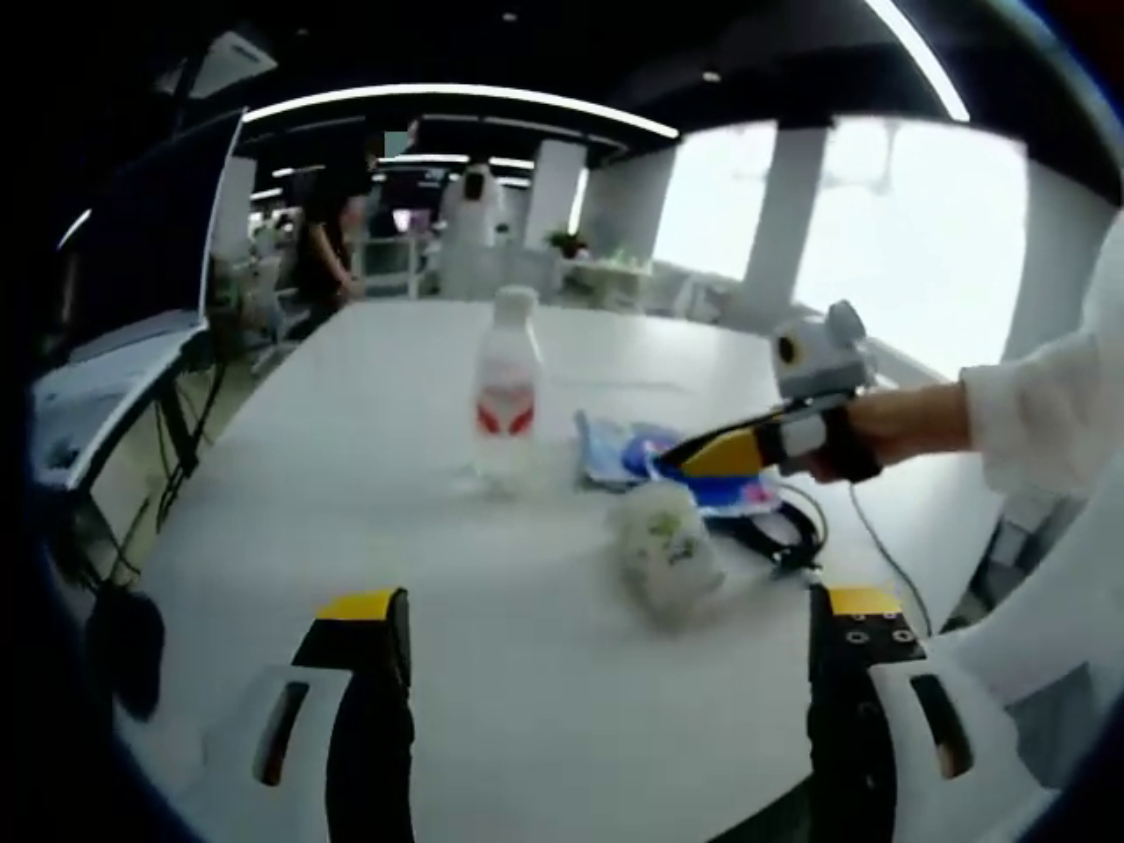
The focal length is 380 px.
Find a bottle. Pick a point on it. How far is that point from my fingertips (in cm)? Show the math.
Where the fingertips would meet: pixel (591, 576), depth ≈ 12.4 cm
Bottle: pixel (510, 364), depth ≈ 27.6 cm
Ahead = object depth - fingertip depth = 27.6 - 12.4 = 15.2 cm
Right of the fingertips ≈ -6.5 cm
Down from the fingertips ≈ -10.2 cm
Distance = sqrt(ahead^2 + right^2 + down^2) = sqrt(15.2^2 + (-6.5)^2 + (-10.2)^2) = 19.4 cm
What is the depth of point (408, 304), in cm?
88.9
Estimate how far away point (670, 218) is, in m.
3.885
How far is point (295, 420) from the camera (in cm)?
35.3
